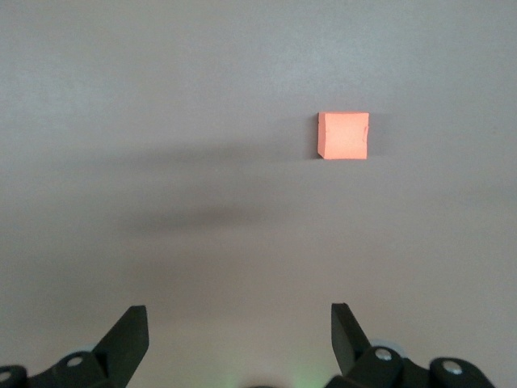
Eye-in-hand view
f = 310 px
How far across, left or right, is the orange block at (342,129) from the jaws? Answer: 12.6 centimeters to the right.
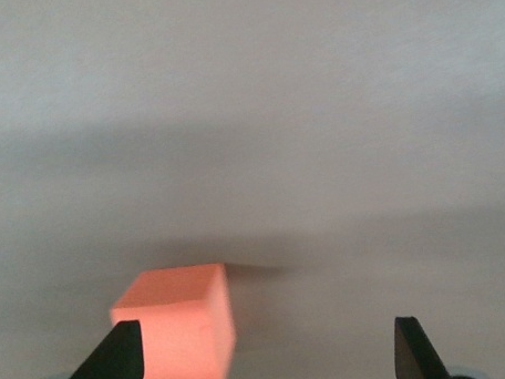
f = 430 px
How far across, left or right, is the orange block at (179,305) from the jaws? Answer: 5.7 centimeters to the left.
